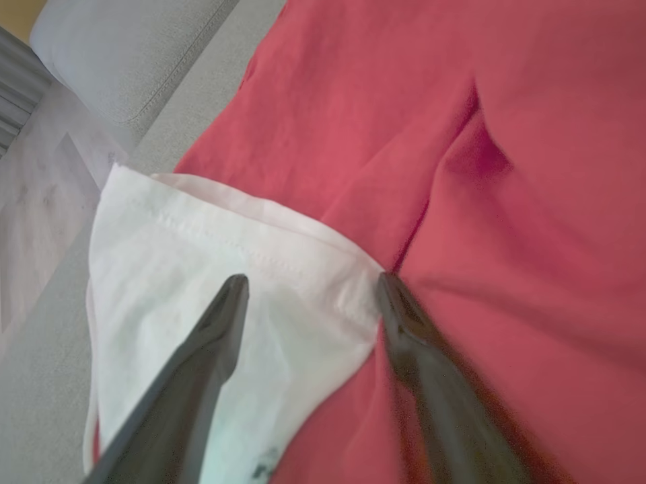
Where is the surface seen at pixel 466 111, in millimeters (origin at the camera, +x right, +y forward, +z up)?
(43, 101, 39)

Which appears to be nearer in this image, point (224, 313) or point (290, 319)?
point (224, 313)

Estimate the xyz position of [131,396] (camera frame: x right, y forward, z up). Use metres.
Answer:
(-0.069, 0.111, -0.055)

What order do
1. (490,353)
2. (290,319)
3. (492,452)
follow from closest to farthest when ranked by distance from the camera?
1. (492,452)
2. (490,353)
3. (290,319)

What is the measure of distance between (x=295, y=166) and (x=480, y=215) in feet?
0.238

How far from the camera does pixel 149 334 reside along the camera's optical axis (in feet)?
0.378

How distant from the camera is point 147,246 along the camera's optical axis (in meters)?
0.124

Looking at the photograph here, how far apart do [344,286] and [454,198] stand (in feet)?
0.134

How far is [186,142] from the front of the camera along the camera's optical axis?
0.681 feet

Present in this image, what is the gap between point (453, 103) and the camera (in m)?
0.104

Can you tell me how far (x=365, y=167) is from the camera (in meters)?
0.111

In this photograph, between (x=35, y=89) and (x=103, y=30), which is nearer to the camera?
(x=103, y=30)

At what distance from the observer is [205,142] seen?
0.145 metres

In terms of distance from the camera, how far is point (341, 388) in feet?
0.312

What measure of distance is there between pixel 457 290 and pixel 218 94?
0.635 ft

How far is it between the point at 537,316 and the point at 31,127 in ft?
10.824

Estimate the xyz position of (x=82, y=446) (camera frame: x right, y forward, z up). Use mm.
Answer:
(-121, 151, -102)

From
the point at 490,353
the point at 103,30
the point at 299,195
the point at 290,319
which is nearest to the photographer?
the point at 490,353

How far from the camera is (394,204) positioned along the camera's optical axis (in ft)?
0.341

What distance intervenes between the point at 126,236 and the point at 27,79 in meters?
3.510

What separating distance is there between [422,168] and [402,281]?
35mm

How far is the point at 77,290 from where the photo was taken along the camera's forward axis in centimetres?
22.0

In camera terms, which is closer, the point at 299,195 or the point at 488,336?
the point at 488,336
